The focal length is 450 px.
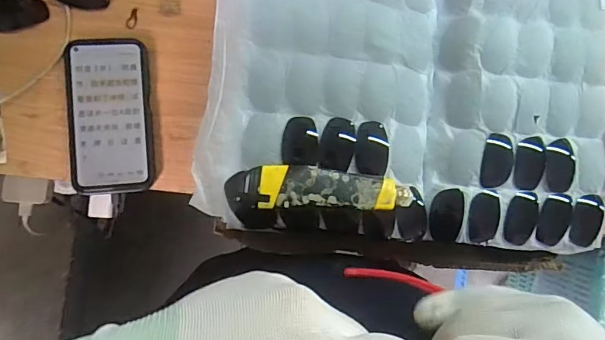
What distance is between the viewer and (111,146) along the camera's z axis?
51.0 cm

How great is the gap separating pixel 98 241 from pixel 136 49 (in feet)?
2.742

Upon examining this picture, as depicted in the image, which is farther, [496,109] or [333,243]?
[333,243]

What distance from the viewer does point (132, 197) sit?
4.115 ft

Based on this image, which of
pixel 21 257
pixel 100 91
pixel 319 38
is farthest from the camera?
pixel 21 257

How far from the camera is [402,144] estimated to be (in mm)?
439

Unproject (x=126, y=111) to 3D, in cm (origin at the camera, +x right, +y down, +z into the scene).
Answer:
(-18.7, -6.4, 51.2)

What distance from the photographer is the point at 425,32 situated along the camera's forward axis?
0.440 m

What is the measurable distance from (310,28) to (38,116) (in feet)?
1.027

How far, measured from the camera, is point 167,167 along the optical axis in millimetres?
527

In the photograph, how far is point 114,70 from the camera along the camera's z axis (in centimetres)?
51.3

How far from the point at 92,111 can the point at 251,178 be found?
0.722 ft

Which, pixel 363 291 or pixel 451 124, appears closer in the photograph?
pixel 451 124

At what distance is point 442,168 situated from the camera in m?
0.443

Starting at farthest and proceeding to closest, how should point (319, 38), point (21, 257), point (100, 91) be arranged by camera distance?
point (21, 257) > point (100, 91) > point (319, 38)

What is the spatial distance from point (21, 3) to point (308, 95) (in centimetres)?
34.5

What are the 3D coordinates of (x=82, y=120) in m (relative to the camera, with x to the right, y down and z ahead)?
(-0.229, -0.053, 0.508)

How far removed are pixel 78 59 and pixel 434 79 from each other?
381 millimetres

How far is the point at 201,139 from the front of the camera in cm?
41.5

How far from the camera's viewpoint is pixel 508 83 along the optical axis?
434 millimetres

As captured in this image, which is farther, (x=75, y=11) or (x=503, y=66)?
(x=75, y=11)

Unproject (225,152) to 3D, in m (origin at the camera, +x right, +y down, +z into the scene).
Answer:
(-0.067, -0.016, 0.420)

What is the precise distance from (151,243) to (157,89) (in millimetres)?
832
